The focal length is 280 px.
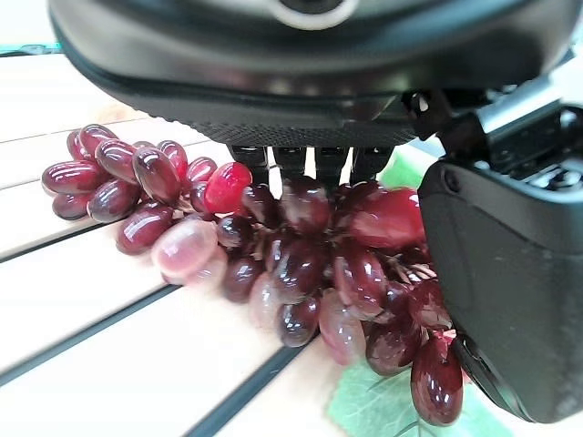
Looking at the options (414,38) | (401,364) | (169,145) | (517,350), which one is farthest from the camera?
(169,145)

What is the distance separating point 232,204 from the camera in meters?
0.134

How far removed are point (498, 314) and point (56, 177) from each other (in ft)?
0.641

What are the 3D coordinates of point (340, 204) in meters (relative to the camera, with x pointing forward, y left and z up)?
(0.116, -0.014, 0.010)

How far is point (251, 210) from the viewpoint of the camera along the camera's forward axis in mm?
127

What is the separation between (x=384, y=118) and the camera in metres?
0.071

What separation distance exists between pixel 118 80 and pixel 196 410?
0.106 meters

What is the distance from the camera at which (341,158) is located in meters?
0.115

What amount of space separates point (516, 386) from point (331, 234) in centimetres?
7.3

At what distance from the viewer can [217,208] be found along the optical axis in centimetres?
13.4

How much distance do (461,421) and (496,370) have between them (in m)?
0.047

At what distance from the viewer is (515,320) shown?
0.198ft

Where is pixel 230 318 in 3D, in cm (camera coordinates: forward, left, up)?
(13.0, 3.5, -4.3)

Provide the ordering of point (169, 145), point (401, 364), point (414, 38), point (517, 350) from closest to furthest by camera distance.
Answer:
point (414, 38), point (517, 350), point (401, 364), point (169, 145)

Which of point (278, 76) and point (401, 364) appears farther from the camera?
point (401, 364)

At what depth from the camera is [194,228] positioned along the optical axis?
129 mm

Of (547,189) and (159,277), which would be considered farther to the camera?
(159,277)

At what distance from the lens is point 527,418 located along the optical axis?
0.073 m

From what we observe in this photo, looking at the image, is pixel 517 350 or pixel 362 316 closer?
pixel 517 350

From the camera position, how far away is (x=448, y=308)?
0.080 m

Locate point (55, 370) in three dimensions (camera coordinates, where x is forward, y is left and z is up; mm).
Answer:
(102, 94, -54)

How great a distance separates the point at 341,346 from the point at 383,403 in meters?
0.027

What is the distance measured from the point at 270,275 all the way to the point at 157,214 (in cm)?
7.1
